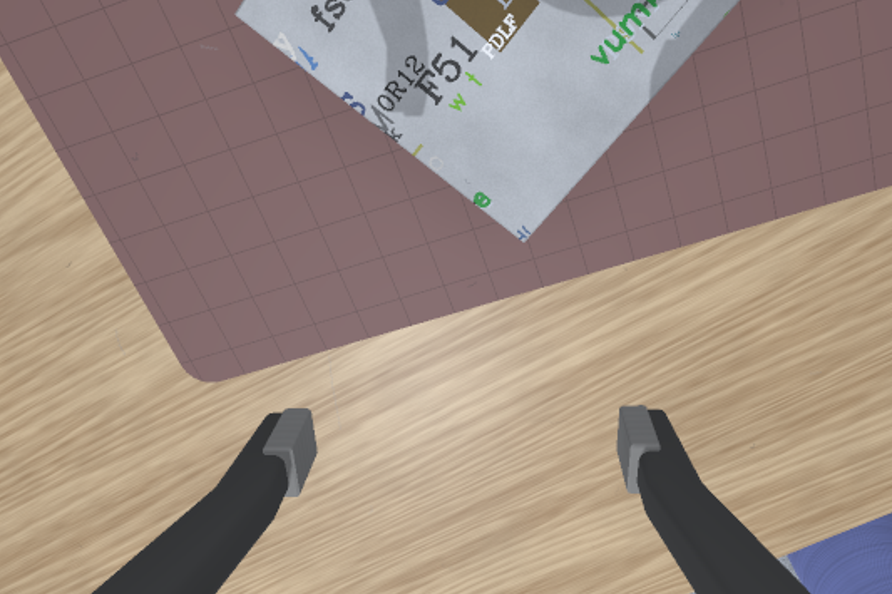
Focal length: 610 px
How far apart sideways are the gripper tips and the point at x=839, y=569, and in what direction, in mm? Right by 244 millimetres.
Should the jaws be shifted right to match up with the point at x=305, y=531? No.
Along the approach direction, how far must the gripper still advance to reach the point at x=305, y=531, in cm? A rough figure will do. 13 centimetres.
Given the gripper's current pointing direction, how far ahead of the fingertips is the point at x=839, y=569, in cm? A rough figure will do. 19 centimetres.
